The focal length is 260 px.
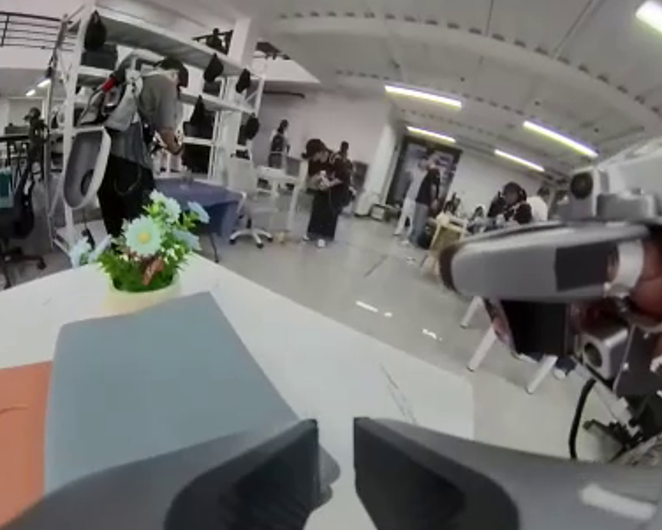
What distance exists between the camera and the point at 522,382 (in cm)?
164.5

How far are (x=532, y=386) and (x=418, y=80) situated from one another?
15.888ft

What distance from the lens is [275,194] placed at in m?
3.187

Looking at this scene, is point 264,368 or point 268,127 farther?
point 268,127

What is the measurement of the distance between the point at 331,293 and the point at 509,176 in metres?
5.493

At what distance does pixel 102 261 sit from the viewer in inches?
9.09

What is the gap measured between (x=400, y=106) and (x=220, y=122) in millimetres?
4156

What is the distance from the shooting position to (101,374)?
146 mm

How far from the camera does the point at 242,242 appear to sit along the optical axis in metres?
2.949

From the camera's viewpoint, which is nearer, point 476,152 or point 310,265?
point 310,265

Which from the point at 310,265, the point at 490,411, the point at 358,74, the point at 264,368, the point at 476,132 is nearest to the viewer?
the point at 264,368

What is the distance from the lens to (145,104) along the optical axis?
1.222 meters

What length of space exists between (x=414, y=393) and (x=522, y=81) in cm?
437.6

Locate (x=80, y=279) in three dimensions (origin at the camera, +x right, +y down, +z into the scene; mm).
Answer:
(-455, 14, 373)

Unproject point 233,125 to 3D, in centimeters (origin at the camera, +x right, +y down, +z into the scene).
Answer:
(-125.4, -183.7, 318.6)

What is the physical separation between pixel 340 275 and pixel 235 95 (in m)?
2.442

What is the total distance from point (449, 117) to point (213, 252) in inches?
225.41

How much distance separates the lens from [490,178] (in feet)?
18.015

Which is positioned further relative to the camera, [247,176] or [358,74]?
[358,74]

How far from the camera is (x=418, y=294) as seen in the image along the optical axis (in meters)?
2.774

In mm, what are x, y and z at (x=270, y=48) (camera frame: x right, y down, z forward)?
(-1203, -4466, 4630)

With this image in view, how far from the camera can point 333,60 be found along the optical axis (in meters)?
4.170

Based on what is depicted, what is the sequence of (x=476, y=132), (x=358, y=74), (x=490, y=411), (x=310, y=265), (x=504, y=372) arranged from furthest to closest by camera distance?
(x=476, y=132) → (x=358, y=74) → (x=310, y=265) → (x=504, y=372) → (x=490, y=411)
